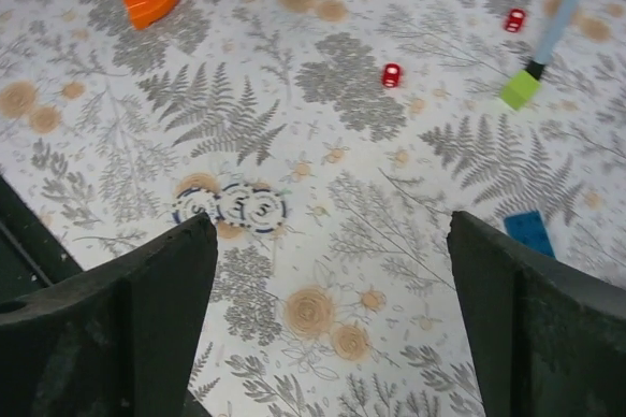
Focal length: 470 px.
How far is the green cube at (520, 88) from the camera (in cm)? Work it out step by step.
Real size ≈ 3.2 cm
Opposite edges: (506, 103), (531, 78)
Size in pixels = √((531 - 506)² + (103 - 78)²) = 35 px
Depth = focal length × real size / size in pixels = 470 × 3.2 / 35 = 43.0 cm
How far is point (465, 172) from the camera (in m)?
0.435
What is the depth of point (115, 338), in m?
0.082
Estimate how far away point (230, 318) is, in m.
0.388
